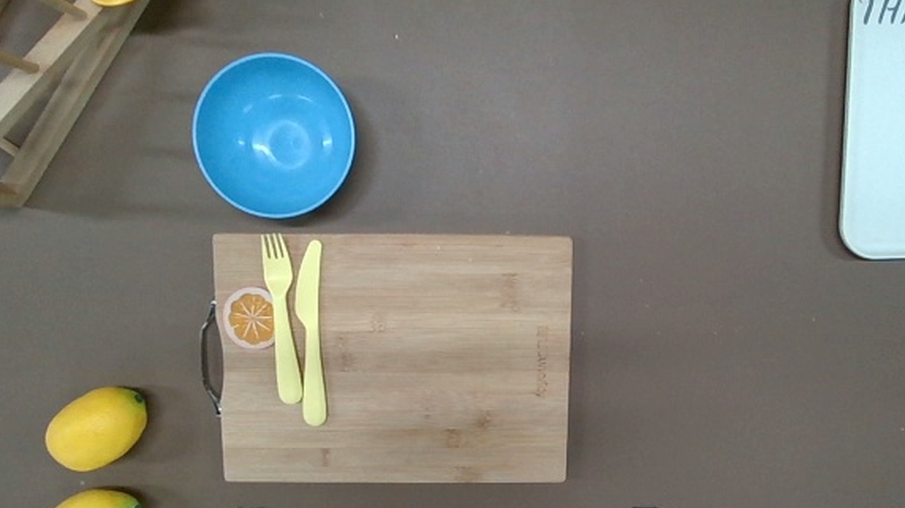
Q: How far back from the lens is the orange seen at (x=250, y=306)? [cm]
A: 56.0 centimeters
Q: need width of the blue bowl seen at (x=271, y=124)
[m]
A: 0.131 meters
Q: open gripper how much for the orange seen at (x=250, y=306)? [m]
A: 0.046 meters
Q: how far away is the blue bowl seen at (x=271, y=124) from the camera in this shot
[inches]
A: 21.4 inches
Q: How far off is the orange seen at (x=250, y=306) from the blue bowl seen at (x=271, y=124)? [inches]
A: 6.5 inches
